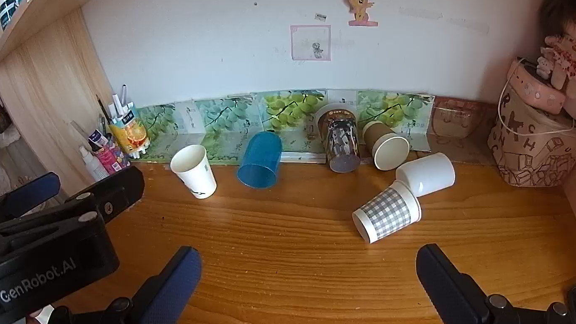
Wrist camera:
**narrower than 5 centimeters, the blue cup near (261, 161)?
A) No
B) Yes**
A) No

**When you look at this picture and think about how far things are from the camera, which would you say is nearer, the checked cup near (386, 215) or the blue cup near (261, 161)?
A) the blue cup
B) the checked cup**
B) the checked cup

**Guess the length of the blue cup near (261, 161).
A) 11.3 centimeters
B) 6.2 centimeters**
A) 11.3 centimeters

**How far from the camera would you say the white cup near (427, 174) is?
A) 39.2 centimeters
B) 114.6 centimeters
C) 67.0 centimeters
D) 22.9 centimeters**
A) 39.2 centimeters

